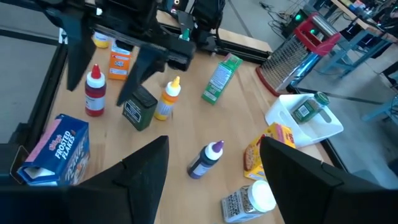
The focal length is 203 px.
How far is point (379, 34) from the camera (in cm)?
272.6
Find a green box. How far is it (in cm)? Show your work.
Position in the image: (221, 78)
Opposite edges: (206, 100), (234, 56)
Size in the image = sqrt((234 - 206)^2 + (100 - 56)^2) = 52 px
Actual size: about 13.4 cm
Depth = focal length * actual size / size in the image = 203 * 13.4 / 52 = 52.3 cm
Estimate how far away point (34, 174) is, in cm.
20.4
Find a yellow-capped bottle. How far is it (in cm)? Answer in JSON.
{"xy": [168, 98], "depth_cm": 39.8}
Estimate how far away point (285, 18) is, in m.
4.056
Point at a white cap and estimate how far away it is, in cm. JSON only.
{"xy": [95, 80], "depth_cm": 33.2}
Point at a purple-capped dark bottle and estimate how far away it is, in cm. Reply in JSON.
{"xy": [206, 158], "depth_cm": 34.2}
